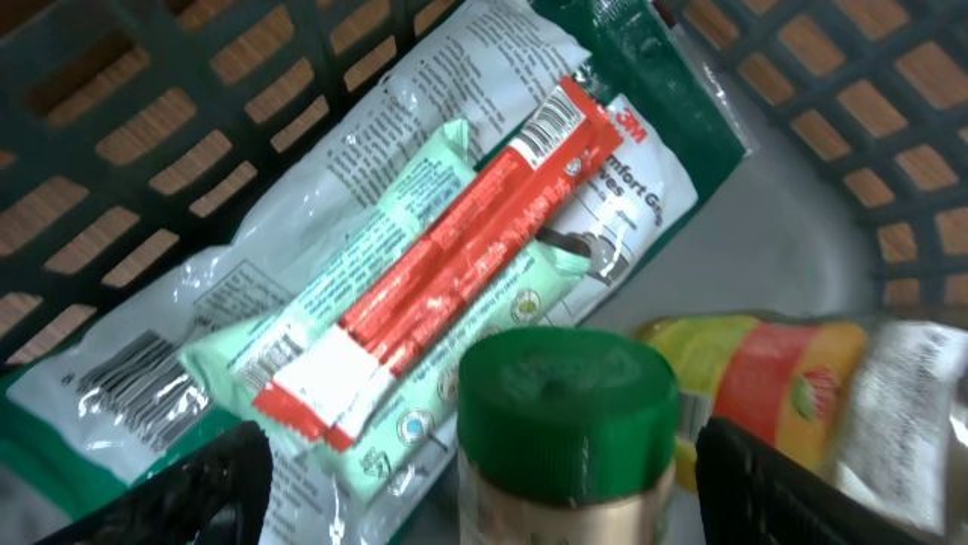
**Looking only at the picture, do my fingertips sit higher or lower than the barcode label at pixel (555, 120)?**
lower

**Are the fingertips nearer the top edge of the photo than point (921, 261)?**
no

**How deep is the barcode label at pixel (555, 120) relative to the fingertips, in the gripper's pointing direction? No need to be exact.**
approx. 11 centimetres

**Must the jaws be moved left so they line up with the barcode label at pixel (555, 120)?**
no

